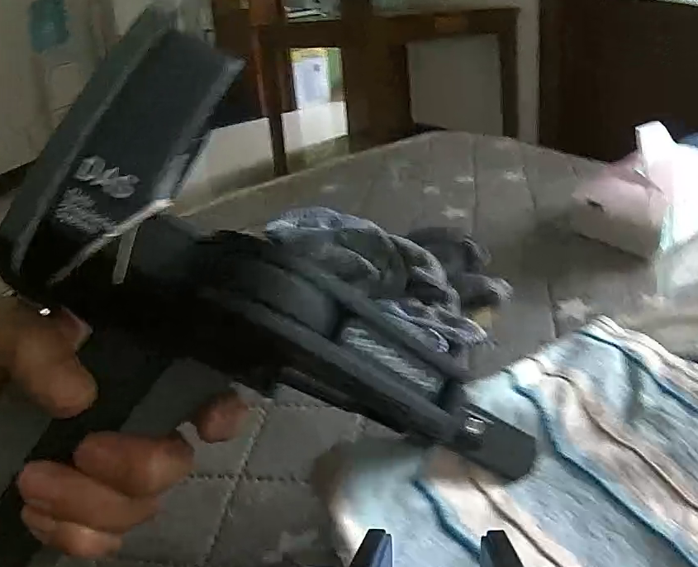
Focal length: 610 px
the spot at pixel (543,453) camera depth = 23.0cm
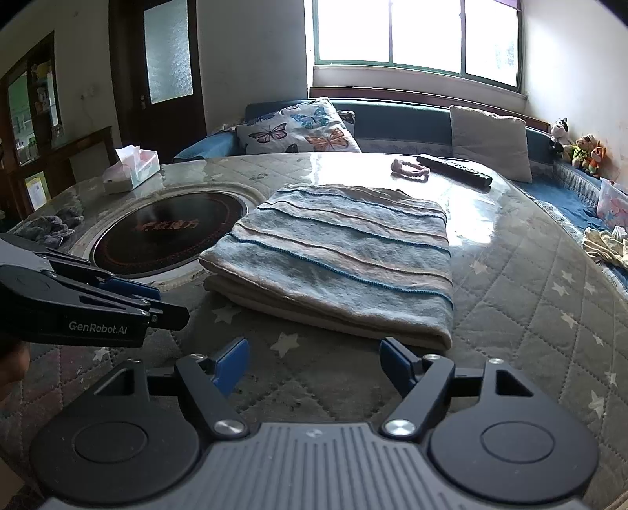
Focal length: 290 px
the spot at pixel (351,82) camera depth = 211.8cm
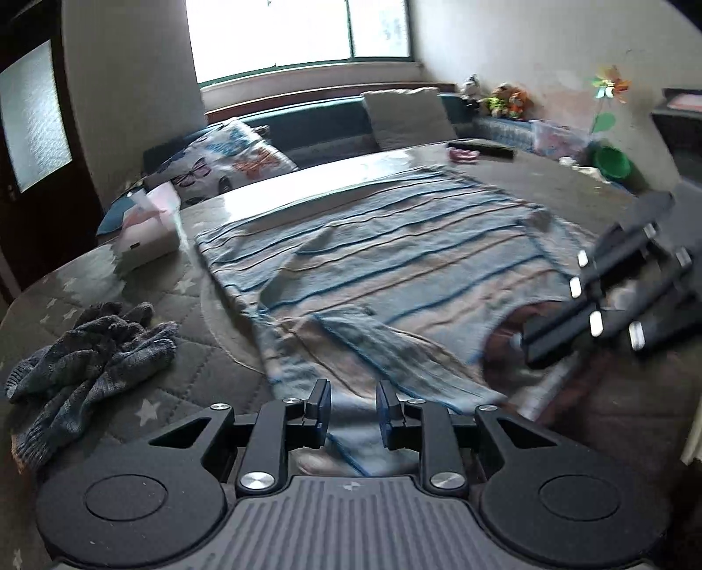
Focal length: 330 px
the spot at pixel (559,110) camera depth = 160.3cm
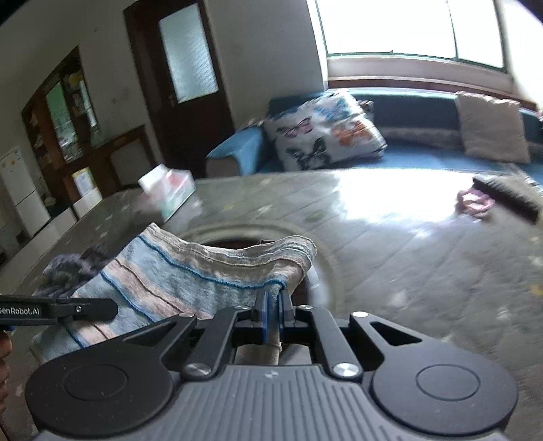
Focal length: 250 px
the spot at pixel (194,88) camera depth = 214.1cm
